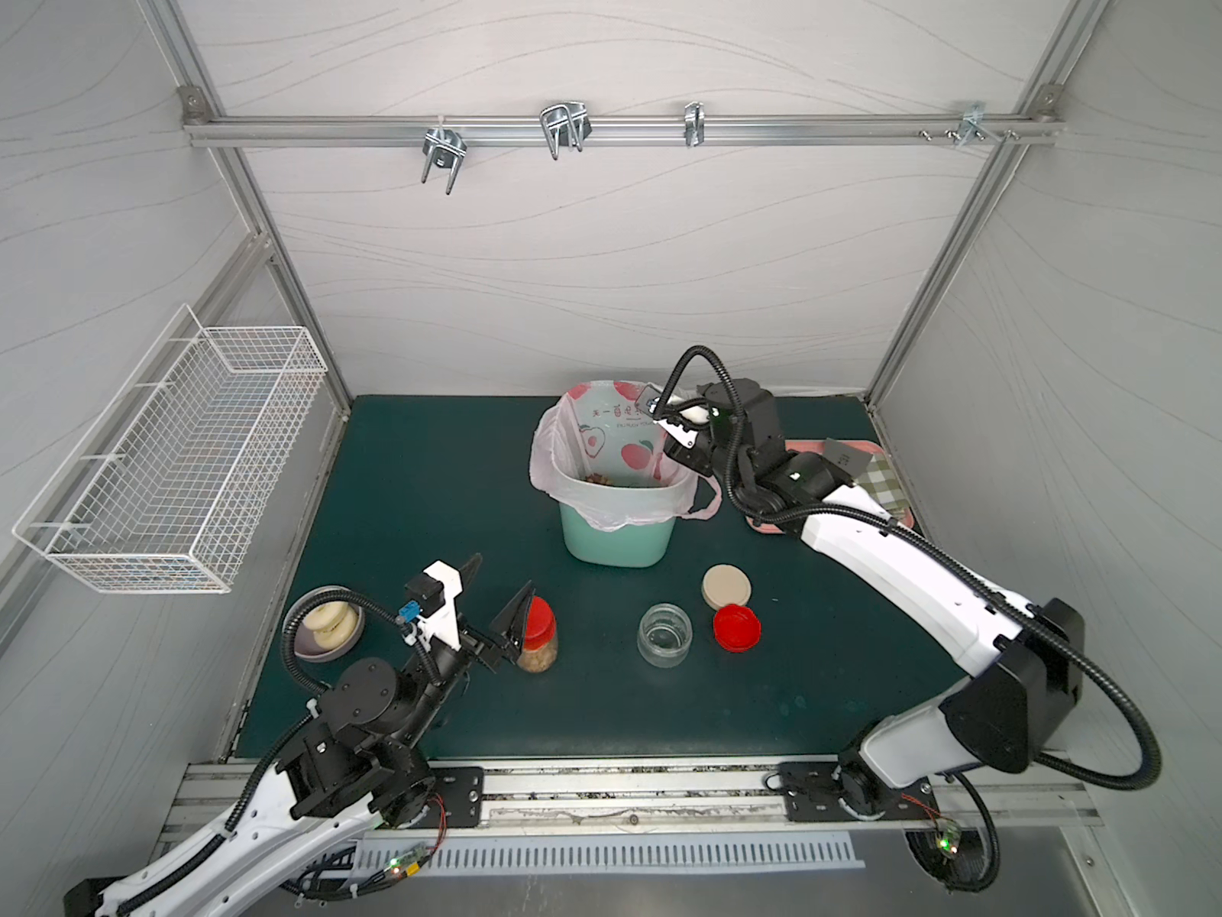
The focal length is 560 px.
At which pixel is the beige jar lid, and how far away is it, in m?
(725, 584), 0.942 m
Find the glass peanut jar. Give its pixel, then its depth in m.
(665, 631), 0.904 m
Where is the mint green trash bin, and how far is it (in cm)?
(646, 543), 93.3 cm
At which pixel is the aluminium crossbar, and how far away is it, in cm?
(916, 130), 81.3 cm
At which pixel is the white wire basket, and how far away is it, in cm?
(183, 478), 70.2 cm
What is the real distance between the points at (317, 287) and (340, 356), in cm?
16.5
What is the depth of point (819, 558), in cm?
55.5
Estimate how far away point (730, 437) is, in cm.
58.4
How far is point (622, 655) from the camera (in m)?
0.872
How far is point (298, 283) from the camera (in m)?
1.025
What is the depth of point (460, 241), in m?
0.983
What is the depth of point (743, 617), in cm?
90.9
